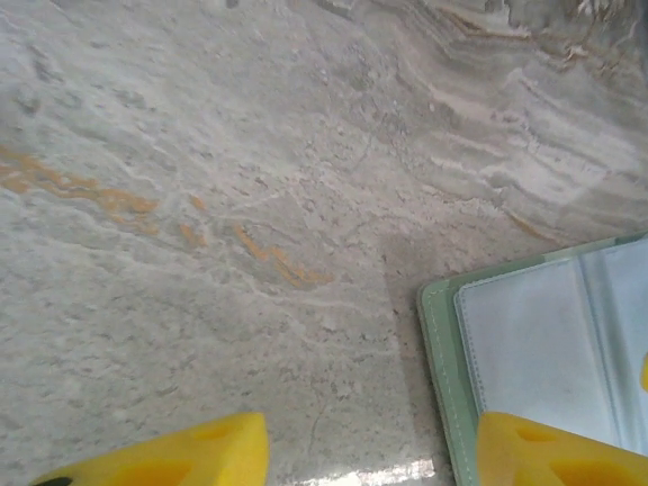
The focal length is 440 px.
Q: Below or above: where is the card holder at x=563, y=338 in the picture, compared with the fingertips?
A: above
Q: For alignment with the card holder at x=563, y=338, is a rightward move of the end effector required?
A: yes
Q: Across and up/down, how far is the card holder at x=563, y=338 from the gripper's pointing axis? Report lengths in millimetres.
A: right by 74, then down by 24
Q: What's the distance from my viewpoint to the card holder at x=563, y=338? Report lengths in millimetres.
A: 168
